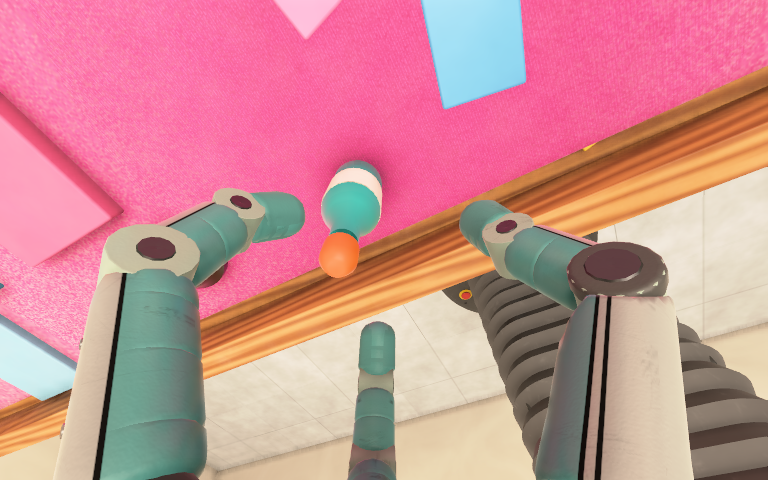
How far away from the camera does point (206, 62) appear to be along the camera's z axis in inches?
12.40

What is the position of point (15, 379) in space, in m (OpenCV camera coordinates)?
(-0.697, 0.264, 0.575)

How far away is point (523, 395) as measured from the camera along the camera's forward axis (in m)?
0.492

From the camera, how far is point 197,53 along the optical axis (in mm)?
311

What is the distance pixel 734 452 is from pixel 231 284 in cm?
64.8

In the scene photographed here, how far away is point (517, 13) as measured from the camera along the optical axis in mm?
288

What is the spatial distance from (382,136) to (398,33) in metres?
0.100

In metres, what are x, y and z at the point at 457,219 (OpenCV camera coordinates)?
(0.099, -0.028, 0.409)

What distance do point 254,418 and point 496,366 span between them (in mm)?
1597

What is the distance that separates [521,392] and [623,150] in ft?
1.260

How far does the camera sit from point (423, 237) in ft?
1.377

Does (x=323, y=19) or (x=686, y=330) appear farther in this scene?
(x=686, y=330)

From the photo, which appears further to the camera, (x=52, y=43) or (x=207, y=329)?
(x=207, y=329)

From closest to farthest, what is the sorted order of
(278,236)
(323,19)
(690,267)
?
(278,236), (323,19), (690,267)

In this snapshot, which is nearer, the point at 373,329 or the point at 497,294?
the point at 373,329

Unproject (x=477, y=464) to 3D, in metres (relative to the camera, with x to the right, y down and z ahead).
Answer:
(0.496, 1.192, 1.613)

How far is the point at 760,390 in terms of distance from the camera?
1.326 metres

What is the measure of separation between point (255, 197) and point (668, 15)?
41.5 centimetres

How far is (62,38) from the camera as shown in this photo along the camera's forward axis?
30.6 cm

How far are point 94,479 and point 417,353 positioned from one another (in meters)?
1.741

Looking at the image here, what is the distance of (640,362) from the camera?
0.051 meters

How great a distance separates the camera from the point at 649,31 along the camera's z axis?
29.5 centimetres

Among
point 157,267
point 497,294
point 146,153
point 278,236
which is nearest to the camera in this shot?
point 157,267
